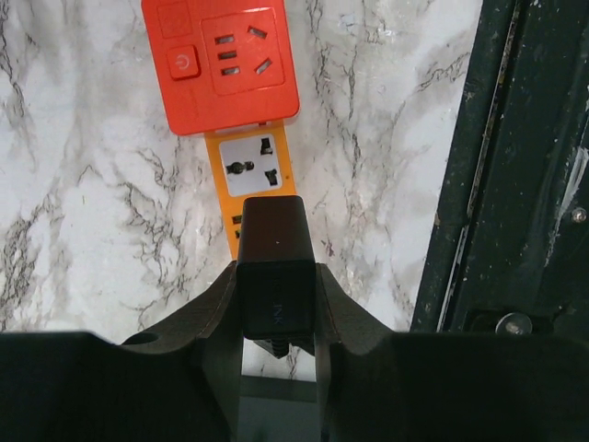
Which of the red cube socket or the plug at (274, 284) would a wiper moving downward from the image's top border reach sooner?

the red cube socket

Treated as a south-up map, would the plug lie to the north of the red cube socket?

yes

